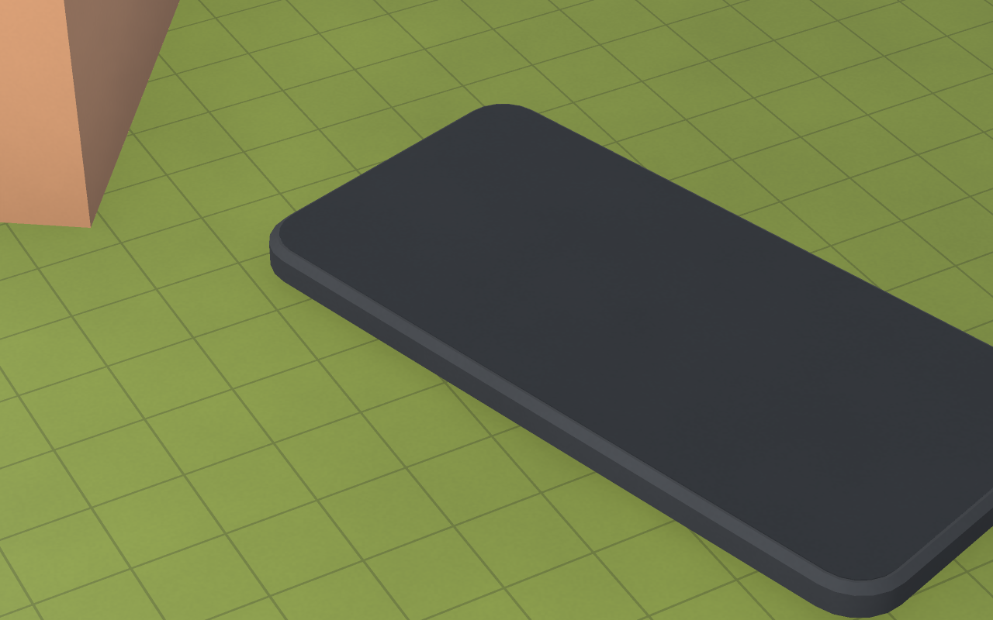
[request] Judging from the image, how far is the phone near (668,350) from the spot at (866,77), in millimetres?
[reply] 118 mm
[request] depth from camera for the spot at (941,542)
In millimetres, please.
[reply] 409 mm
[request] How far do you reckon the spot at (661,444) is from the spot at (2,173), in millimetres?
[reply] 148 mm
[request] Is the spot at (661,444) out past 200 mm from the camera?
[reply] yes
